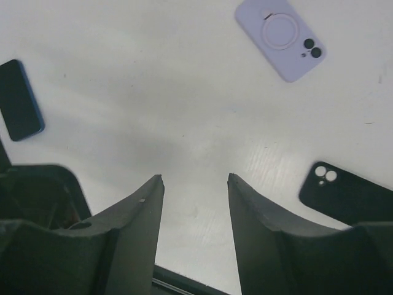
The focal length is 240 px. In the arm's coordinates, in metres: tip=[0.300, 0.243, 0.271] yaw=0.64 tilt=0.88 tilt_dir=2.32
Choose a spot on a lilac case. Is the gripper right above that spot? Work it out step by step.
Lilac case: at (280, 37)
Spot straight below the gripper: (217, 160)
Gap right in the image: about 0.102 m
Gap up in the image: about 0.195 m
Image right, in the arm's axes = (cos(yaw), sin(yaw)) = (cos(0.64), sin(0.64)) = (0.802, 0.597)
Image up, in the arm's axes = (-sin(yaw), cos(yaw)) = (-0.597, 0.802)
Move = gap right * image right + gap up * image up = 0.102 * (0.802, 0.597) + 0.195 * (-0.597, 0.802) = (-0.035, 0.217) m
Goal = tip + move = (0.300, 0.243) + (-0.035, 0.217) = (0.265, 0.460) m
Length of the move = sqrt((-0.035)^2 + 0.217^2) = 0.220 m
Lined up (within 0.02 m)? 0.220 >= 0.02, so no
